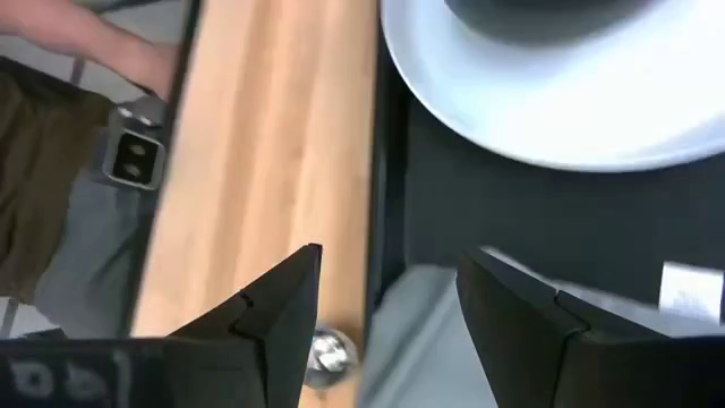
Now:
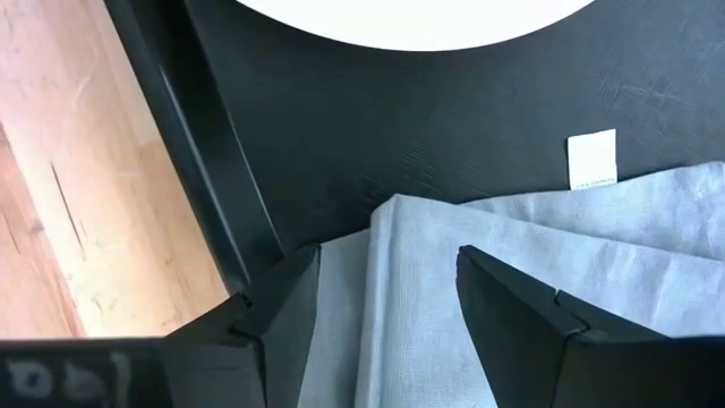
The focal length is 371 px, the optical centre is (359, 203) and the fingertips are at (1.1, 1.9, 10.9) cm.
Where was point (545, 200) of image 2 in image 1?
[623, 302]
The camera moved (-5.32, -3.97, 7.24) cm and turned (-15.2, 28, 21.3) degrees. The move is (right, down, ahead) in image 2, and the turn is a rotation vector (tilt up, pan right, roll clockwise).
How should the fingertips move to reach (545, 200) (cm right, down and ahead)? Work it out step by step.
In image 1: (623, 302)
Lens distortion: small
With the camera's turn undone = (623, 302) rotated by (15.2, -28, -21.3) degrees = (406, 140)
Disparity in x = 406 - 545 = -139 px
Pixels from centre = 406 - 359 = 47 px
Depth = (focal length * move right - pixels from centre * move ahead) / disparity = (371 * (-5.32) - 47 * 7.24) / (-139) = (-1973.72 - 340.28) / (-139) = -2314 / (-139) = 16.6 cm
Right of the camera = (x - centre x) * depth / focal length = (545 - 359) * 16.6 / 371 = 8.3 cm
Down from the camera = (y - centre y) * depth / focal length = (200 - 203) * 16.6 / 371 = -0.1 cm
From the fingertips = (right, down, depth) - fingertips = (8.3, -0.1, 16.6) - (1.1, 1.9, 10.9) = (7.2, -2.0, 5.7) cm
Between the fingers? no
